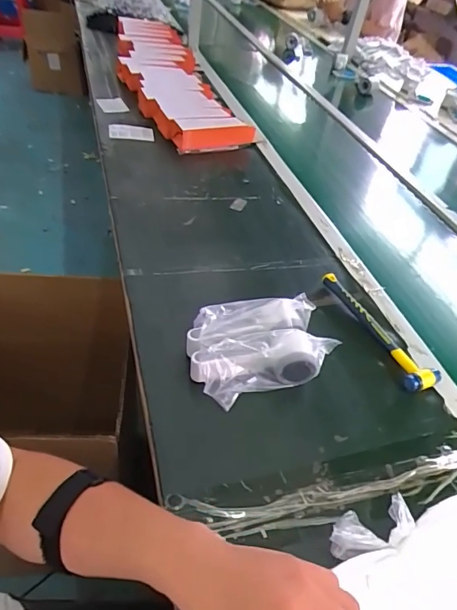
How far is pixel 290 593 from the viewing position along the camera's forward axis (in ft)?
0.89

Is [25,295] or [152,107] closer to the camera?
[25,295]

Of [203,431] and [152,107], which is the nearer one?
[203,431]

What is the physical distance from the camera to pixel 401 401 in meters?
0.60

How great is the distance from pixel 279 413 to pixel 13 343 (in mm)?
663

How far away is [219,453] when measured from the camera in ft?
1.69

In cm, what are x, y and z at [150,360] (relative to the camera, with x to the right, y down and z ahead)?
(-10.9, 7.7, 60.7)

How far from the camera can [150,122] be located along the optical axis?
115.6 centimetres

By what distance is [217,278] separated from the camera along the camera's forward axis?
74.9 centimetres

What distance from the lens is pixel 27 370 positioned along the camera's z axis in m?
0.97

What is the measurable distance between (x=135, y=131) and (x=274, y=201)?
426mm

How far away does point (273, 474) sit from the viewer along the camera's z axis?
50.3cm

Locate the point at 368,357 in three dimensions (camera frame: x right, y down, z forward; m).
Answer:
(0.208, 0.078, 0.647)

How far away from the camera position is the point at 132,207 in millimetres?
867

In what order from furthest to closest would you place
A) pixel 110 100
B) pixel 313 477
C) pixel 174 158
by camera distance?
1. pixel 110 100
2. pixel 174 158
3. pixel 313 477

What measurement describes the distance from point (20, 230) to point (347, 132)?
1457 mm

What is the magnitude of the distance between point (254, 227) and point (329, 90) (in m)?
1.47

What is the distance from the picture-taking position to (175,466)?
0.50 meters

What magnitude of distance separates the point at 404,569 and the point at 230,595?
0.21 m

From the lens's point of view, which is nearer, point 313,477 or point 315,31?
point 313,477

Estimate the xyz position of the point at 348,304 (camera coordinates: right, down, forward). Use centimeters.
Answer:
(19.8, -0.2, 72.0)

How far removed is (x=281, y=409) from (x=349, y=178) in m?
1.09

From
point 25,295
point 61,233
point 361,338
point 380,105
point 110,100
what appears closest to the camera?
point 361,338
